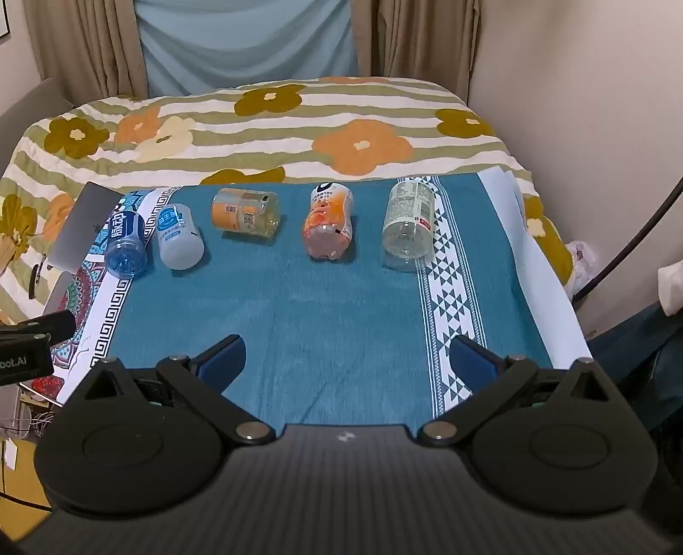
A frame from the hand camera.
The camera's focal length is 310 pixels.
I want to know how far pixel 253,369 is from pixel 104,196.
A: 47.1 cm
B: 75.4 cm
B
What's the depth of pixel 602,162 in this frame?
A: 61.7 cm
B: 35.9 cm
A
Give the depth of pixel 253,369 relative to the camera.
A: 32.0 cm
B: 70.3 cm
A
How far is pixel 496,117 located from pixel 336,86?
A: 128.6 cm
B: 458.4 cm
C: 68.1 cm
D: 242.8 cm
C
